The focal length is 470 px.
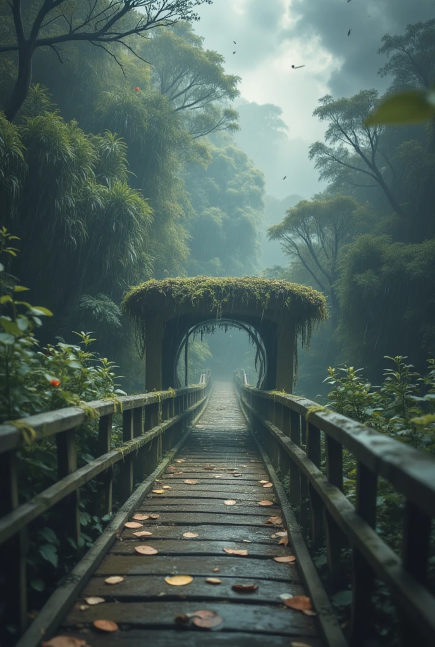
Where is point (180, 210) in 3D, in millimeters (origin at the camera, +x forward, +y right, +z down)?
(20250, -1595, -4868)

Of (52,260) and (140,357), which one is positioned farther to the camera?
(52,260)

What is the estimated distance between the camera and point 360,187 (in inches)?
961

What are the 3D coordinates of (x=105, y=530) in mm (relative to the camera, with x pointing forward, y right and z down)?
(2971, -710, 1310)

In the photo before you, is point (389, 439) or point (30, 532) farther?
point (30, 532)

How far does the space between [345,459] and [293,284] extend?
489 cm

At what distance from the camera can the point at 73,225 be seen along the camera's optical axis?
35.7ft

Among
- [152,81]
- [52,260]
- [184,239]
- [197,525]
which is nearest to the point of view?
[197,525]

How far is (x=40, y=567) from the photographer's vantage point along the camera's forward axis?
7.81 feet

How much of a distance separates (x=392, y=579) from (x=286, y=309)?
692 cm

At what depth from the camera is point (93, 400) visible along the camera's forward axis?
3141mm

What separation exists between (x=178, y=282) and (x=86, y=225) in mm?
4516

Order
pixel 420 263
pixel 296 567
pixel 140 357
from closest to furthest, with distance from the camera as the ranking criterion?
pixel 296 567 < pixel 140 357 < pixel 420 263

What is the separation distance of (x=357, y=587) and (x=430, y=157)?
1922cm

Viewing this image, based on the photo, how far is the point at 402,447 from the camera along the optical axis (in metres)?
1.55

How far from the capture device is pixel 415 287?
15.0m

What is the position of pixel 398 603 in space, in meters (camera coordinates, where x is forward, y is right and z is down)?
(1.28, 0.49, 0.76)

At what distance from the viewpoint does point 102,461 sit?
2877mm

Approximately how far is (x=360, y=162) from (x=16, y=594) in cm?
2443

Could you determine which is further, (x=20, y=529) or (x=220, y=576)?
(x=220, y=576)

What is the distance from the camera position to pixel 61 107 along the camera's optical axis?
16016mm

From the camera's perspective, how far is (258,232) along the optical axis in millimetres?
42438

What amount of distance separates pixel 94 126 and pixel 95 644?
55.3 ft
